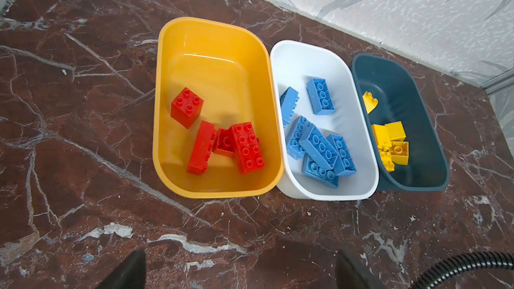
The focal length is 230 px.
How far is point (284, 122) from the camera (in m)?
0.373
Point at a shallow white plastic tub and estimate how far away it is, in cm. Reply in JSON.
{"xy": [300, 61], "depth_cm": 42.7}
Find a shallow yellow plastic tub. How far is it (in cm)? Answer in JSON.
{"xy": [212, 58], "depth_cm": 40.3}
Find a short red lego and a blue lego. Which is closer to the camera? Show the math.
Short red lego: at (187, 104), depth ~ 31.9 cm
Blue lego: at (316, 85), depth ~ 43.6 cm
Comparison: 31.9 < 43.6
Closer: short red lego
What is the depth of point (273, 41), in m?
0.478
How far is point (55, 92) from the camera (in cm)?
30.8
